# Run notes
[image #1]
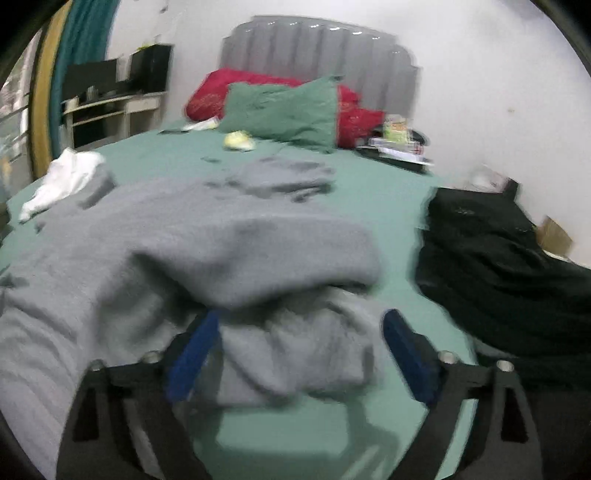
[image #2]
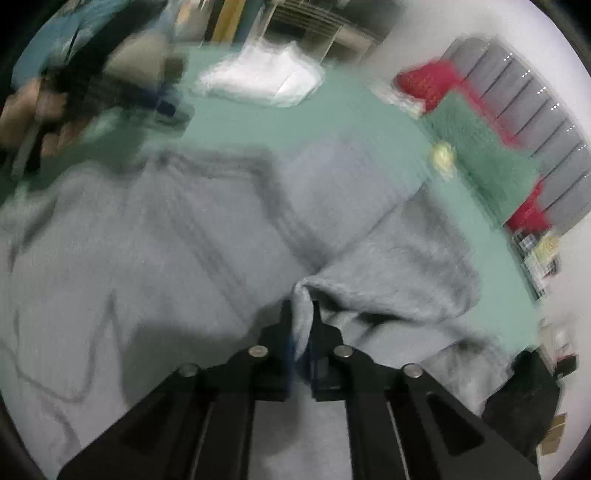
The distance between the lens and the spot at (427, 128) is 32.4 in.
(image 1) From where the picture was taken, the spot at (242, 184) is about 14.8 in away.
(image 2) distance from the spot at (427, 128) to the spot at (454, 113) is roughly 7.4 in
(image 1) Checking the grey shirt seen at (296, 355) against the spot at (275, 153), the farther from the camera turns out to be the spot at (275, 153).
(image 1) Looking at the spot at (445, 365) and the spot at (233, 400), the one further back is the spot at (233, 400).
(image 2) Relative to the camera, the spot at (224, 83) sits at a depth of 14.2 in.
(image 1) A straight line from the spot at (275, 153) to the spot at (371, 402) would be 28.7 in long.
